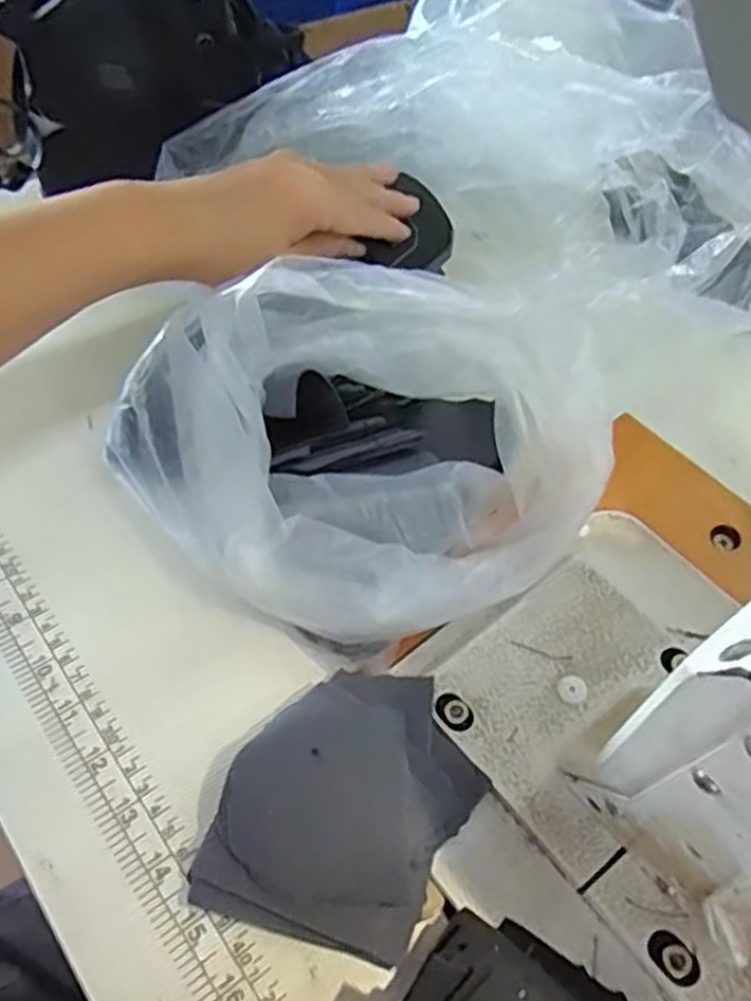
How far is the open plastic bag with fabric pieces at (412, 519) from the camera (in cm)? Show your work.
Opposite edges: (105, 455), (611, 455)
Actual span ≈ 22.7 cm
Span in pixels = 611 − 105 = 506 px
Focal length ≈ 760 px
Depth = focal length × actual span ÷ span in pixels = 760 × 22.7 ÷ 506 = 34.1 cm
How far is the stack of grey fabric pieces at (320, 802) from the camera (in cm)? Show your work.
Opposite edges: (429, 677), (323, 946)
Actual span ≈ 11.1 cm
Span in pixels = √((429 − 323)² + (946 − 677)²) = 289 px
Depth = focal length × actual span ÷ span in pixels = 760 × 11.1 ÷ 289 = 29.2 cm
